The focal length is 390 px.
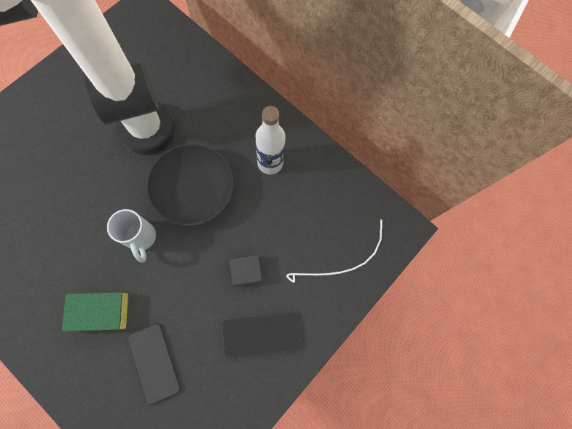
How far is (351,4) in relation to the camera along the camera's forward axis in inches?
28.90

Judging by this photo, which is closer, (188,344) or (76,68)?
(188,344)

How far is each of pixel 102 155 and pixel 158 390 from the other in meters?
0.53

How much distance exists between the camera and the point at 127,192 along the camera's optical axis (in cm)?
89.0

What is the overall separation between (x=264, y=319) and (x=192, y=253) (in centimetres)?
21.2

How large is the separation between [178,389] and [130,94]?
1.904ft

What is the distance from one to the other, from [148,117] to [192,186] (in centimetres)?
17.4

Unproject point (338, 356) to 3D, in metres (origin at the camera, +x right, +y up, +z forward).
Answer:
(0.193, -0.523, 1.449)

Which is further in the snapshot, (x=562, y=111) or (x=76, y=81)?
(x=76, y=81)

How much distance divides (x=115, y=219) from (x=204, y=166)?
227 millimetres

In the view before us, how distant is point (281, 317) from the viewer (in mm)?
828

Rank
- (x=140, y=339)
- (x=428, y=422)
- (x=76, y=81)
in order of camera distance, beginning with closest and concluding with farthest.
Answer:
1. (x=140, y=339)
2. (x=76, y=81)
3. (x=428, y=422)

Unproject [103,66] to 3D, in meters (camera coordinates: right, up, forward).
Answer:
(-0.297, 0.242, 0.642)

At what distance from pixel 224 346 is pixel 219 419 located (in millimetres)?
138

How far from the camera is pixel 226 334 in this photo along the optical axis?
81.5cm

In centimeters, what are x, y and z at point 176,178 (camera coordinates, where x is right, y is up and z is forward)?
(-25.0, 8.3, 89.8)

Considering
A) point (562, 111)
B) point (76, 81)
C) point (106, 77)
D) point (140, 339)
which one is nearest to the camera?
point (562, 111)

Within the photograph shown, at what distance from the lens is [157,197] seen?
34.11 inches

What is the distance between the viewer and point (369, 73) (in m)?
0.85

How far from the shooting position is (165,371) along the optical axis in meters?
0.79

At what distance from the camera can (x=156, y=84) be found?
96.1 centimetres

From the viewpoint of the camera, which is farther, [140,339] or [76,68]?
[76,68]

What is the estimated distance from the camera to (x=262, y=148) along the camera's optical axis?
0.79 m
